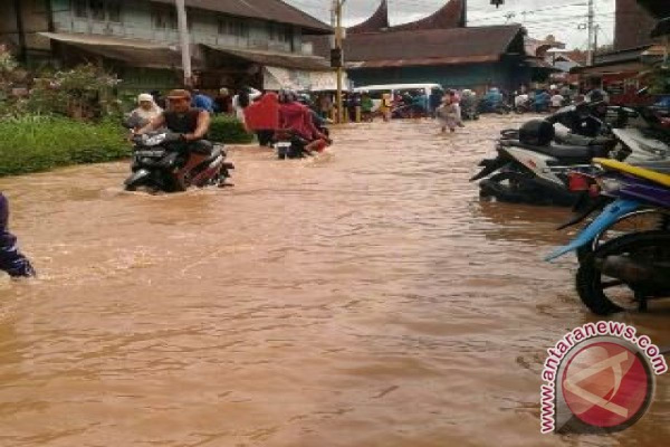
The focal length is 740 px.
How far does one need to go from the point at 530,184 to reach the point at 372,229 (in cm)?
210

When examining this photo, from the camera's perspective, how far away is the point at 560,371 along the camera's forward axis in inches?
97.6

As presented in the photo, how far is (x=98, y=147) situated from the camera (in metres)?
15.2

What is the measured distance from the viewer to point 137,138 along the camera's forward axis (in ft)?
31.5

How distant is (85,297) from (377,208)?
4.40 meters

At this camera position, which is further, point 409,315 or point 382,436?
point 409,315

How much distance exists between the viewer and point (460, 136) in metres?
22.7

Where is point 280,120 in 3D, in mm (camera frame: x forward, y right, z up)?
(15555, -1140, 2157)

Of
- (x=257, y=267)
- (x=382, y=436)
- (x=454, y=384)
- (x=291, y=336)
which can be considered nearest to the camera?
(x=382, y=436)

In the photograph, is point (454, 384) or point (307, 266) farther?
point (307, 266)

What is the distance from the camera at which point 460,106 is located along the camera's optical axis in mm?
33781

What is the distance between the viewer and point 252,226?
7742 millimetres

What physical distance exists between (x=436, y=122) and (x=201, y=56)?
11350 mm

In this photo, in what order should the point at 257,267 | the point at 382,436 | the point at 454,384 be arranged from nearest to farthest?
the point at 382,436 → the point at 454,384 → the point at 257,267

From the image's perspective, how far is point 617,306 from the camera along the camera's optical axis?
175 inches

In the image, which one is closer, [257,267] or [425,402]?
[425,402]

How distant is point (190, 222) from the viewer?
7988 millimetres

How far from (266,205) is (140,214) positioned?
152cm

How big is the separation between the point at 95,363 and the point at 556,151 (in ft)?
18.5

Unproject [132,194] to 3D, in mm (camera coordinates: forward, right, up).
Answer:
(10086, -2755, 398)

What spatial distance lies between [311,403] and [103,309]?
205cm

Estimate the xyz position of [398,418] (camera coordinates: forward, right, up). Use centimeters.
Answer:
(304, 26, -80)

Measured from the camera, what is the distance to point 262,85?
27.2 m
